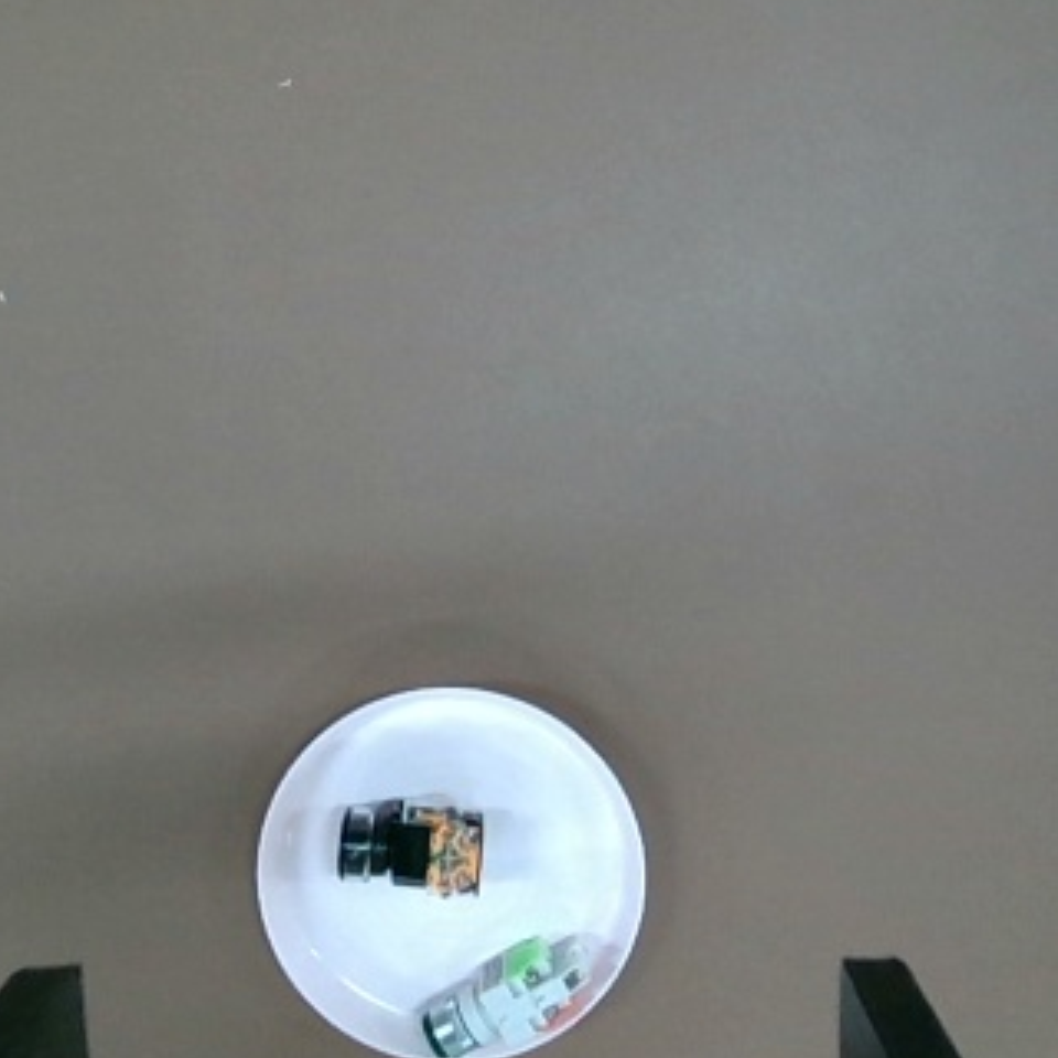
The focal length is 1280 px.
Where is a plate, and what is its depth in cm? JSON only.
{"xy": [365, 947], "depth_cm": 62.3}
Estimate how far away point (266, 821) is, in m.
0.60
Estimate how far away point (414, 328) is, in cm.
60.3
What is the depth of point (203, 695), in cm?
61.9
